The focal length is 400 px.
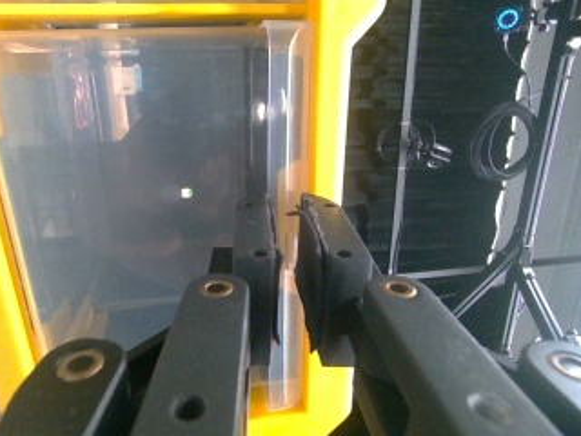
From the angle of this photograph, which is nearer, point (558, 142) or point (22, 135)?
point (22, 135)

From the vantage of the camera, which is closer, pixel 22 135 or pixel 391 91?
pixel 22 135

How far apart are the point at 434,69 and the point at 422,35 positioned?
7.22 inches

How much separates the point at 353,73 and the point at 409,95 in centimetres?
31.1

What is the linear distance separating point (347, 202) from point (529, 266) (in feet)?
3.167

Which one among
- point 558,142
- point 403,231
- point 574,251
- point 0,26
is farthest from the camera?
point 574,251

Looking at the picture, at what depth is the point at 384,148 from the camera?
214.0 centimetres

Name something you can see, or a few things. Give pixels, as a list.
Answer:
- clear drawer (131, 209)

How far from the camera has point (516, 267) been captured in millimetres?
1413

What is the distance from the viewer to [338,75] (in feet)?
0.290

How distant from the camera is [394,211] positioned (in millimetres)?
2255

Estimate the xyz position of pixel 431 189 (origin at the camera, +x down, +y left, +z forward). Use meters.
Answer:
(-0.157, -0.777, 2.277)

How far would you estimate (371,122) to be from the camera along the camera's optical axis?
2.103 meters

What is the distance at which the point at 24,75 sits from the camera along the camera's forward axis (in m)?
0.079

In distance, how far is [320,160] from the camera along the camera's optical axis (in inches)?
3.72

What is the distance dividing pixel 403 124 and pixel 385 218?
0.517 metres

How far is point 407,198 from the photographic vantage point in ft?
7.430

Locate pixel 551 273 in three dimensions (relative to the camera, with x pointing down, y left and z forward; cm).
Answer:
(38.0, -177.6, 286.7)
